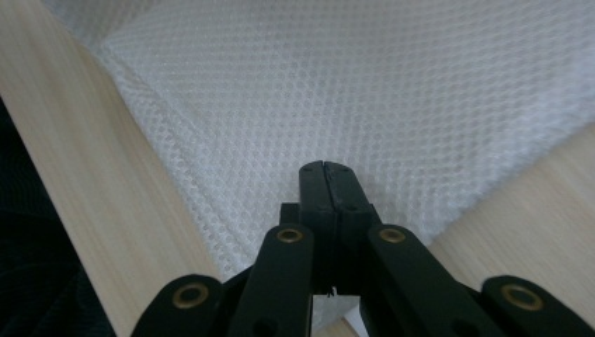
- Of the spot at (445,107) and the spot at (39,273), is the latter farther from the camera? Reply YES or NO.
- YES.
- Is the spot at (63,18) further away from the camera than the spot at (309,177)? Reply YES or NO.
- YES.
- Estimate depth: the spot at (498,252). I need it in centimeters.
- 12.1 cm.
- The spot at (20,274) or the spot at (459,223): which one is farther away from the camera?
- The spot at (20,274).
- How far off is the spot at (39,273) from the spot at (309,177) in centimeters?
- 18.7 cm.
